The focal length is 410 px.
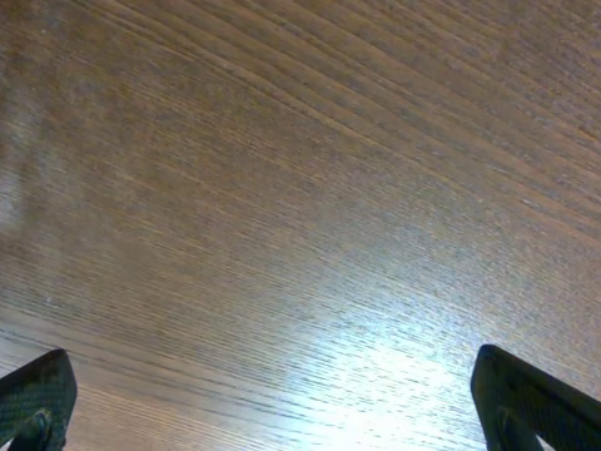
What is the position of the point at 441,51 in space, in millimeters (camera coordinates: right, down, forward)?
(57, -70, 167)

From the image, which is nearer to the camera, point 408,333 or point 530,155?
point 530,155

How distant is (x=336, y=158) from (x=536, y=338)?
149mm

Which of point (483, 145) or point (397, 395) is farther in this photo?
point (397, 395)

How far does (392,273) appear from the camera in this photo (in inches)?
7.97

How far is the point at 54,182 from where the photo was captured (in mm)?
174

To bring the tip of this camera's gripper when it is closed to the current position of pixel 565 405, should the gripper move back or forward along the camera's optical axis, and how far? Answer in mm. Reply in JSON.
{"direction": "back", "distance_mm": 24}

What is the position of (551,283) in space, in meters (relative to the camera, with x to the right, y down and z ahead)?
(0.126, 0.029, 0.211)

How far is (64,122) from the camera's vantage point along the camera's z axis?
165mm

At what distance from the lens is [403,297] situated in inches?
8.19

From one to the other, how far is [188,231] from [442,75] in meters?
0.13

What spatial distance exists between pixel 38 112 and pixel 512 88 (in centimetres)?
19.9

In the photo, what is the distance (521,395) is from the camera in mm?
79

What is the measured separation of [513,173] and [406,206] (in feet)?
0.16

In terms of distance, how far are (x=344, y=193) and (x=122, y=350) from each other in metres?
0.14

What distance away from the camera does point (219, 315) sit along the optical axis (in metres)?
0.20

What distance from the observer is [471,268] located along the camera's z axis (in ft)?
0.67

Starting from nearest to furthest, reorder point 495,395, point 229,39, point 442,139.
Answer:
1. point 495,395
2. point 229,39
3. point 442,139

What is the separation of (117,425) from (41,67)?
19.2 cm

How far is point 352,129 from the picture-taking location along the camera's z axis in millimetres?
175

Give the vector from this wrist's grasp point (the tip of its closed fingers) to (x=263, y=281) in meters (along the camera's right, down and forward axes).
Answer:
(-0.012, -0.007, 0.104)

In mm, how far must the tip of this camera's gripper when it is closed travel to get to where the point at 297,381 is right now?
138

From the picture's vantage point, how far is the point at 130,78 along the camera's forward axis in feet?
0.53

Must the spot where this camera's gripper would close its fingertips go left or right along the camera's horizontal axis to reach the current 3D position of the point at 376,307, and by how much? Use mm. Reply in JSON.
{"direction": "right", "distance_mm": 45}

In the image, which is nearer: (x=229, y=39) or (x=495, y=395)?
(x=495, y=395)

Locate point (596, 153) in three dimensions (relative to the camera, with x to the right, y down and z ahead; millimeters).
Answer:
(132, -32, 187)

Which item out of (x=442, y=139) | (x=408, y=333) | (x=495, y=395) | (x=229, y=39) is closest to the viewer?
(x=495, y=395)
